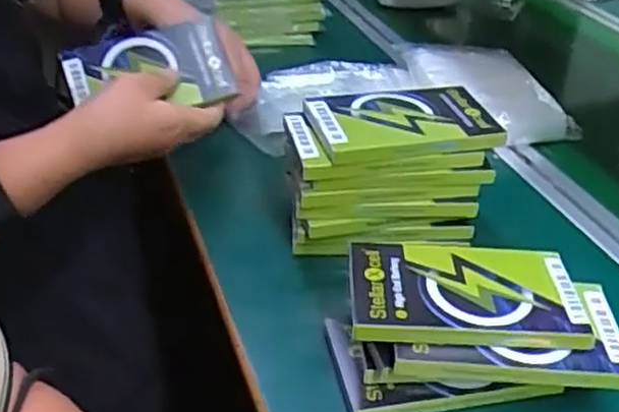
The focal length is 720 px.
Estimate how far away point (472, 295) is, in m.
0.424
